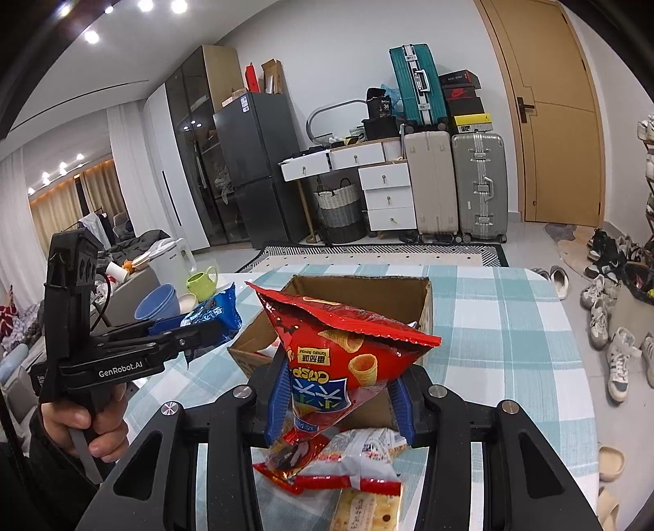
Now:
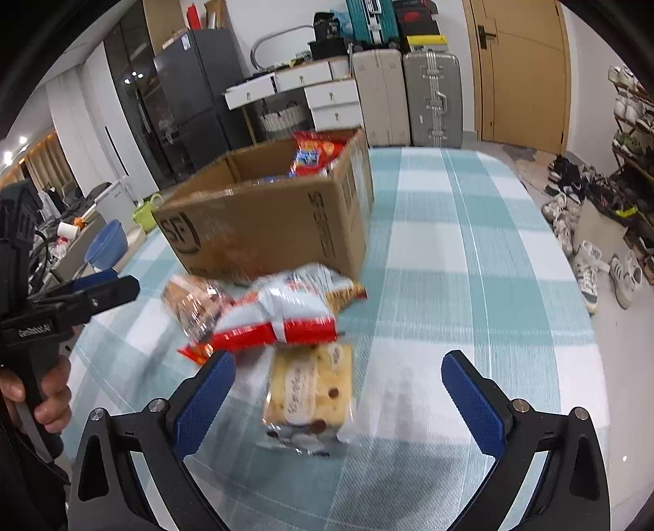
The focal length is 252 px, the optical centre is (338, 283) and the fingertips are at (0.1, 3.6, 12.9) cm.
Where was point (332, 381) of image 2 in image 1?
[387, 509]
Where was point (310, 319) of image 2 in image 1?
[380, 479]
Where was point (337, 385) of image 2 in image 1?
[389, 513]
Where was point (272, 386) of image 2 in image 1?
[339, 508]
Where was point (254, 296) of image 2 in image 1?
[337, 457]
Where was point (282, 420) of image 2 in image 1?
out of view
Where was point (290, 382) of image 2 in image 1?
[354, 508]
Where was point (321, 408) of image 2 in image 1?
[376, 527]
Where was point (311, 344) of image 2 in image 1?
[378, 493]
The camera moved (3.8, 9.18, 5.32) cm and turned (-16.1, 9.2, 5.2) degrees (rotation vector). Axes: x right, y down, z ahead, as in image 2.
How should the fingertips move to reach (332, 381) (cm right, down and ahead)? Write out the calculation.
In image 1: (387, 509)
Lens distortion: too large to triangulate
Depth ≈ 18.1 cm
Right of the camera ≈ -0.4 cm
Down from the camera ≈ 7.4 cm
Offset = (right, down, depth) − fingertips = (-0.4, 7.4, 18.1) − (0.1, 3.6, 12.9) = (-0.5, 3.8, 5.2) cm
Between the fingers? no
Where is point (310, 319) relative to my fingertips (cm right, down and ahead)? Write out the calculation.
In image 1: (380, 479)
Lens distortion: too large to triangulate
Depth ≈ 16.0 cm
Right of the camera = (x − centre x) × depth / focal length = (310 − 338) × 16.0 / 252 = -1.8 cm
Down from the camera = (y − centre y) × depth / focal length = (319 − 283) × 16.0 / 252 = 2.3 cm
Offset = (right, down, depth) − fingertips = (-1.8, 2.3, 16.0) − (0.1, 3.6, 12.9) = (-1.9, -1.3, 3.1) cm
Between the fingers? no
